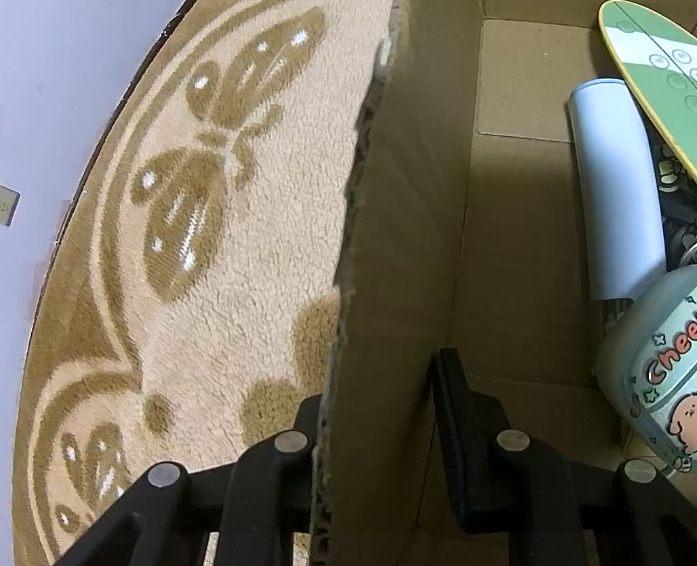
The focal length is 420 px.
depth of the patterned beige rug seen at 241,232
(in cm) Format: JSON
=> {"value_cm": 20.9}
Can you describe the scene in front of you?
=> An open cardboard box sits beside a beige and brown rug with butterfly patterns. Inside the box, on the right, are a pale blue cylinder, a green and white rounded board-shaped item and a rounded item with cartoon pictures and red lettering. A pale wall or floor surface shows past the rug's edge at the left.
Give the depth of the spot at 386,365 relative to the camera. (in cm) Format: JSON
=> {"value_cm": 7.8}
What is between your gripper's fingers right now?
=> The side wall of a cardboard box
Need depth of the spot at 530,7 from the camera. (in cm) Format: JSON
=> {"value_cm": 15.0}
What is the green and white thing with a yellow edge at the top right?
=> A flat, rounded board-shaped item
